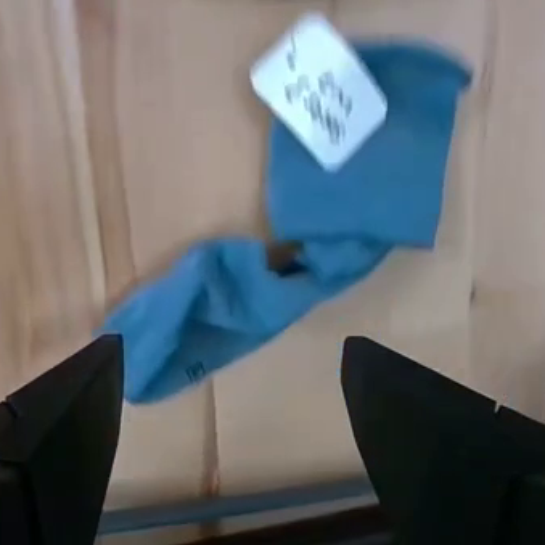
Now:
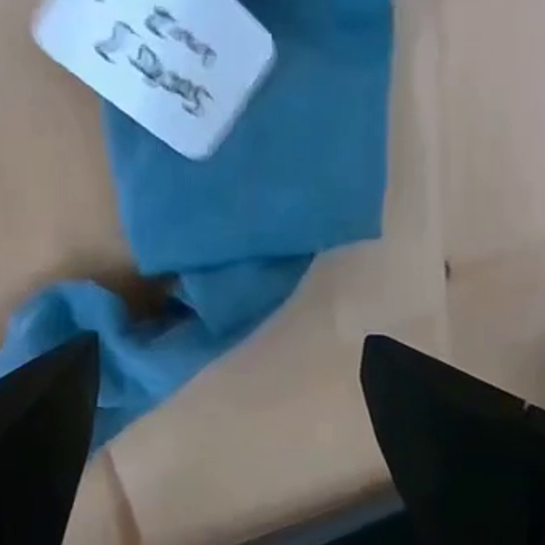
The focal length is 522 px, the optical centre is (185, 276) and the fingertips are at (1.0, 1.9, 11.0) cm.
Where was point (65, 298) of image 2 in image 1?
[220, 248]
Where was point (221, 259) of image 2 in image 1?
[334, 231]
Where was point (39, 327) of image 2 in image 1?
[200, 265]
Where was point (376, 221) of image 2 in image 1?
[432, 235]
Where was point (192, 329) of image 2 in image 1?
[307, 278]
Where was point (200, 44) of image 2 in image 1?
[345, 99]
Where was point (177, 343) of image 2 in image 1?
[298, 284]
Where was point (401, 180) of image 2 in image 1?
[449, 216]
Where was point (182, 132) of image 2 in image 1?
[324, 151]
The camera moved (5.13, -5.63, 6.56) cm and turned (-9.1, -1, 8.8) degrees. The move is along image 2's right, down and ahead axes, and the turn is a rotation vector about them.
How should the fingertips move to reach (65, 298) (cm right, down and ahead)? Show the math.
Same point in image 1: (220, 248)
Lens distortion: small
Without the rotation = (220, 248) rotated by (9.1, 1, -8.8) degrees = (219, 158)
Shift in x = 219 - 65 = 154 px
Pixels from centre = 219 - 185 = 34 px
Depth = (focal length · move right - pixels from centre · move ahead) / shift = (522 · 5.13 - 34 · 6.56) / 154 = (2677.86 - 223.04) / 154 = 2454.82 / 154 = 15.9 cm
Right of the camera = (x - centre x) · depth / focal length = (65 - 185) · 15.9 / 522 = -3.7 cm
Down from the camera = (y - centre y) · depth / focal length = (298 - 276) · 15.9 / 522 = 0.7 cm
From the fingertips = (right, down, depth) - fingertips = (-3.7, 0.7, 15.9) - (1.0, 1.9, 11.0) = (-4.7, -1.2, 4.9) cm
Between the fingers? no
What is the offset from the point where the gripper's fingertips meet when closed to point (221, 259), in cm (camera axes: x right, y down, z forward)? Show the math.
Same point in image 1: (334, 231)
Lens distortion: small
Without the rotation = (334, 231) rotated by (9.1, 1, -8.8) degrees = (333, 121)
Shift in y = 121 - 259 = -138 px
Pixels from centre = 121 - 276 = -155 px
Depth = (focal length · move down - pixels from centre · move ahead) / shift = (522 · (-5.63) - (-155) · 6.56) / (-138) = (-2938.86 - (-1016.8)) / (-138) = -1922.06 / (-138) = 13.9 cm
Right of the camera = (x - centre x) · depth / focal length = (221 - 185) · 13.9 / 522 = 1.0 cm
Down from the camera = (y - centre y) · depth / focal length = (259 - 276) · 13.9 / 522 = -0.5 cm
From the fingertips = (right, down, depth) - fingertips = (1.0, -0.5, 13.9) - (1.0, 1.9, 11.0) = (0.0, -2.4, 2.9) cm
Between the fingers? no
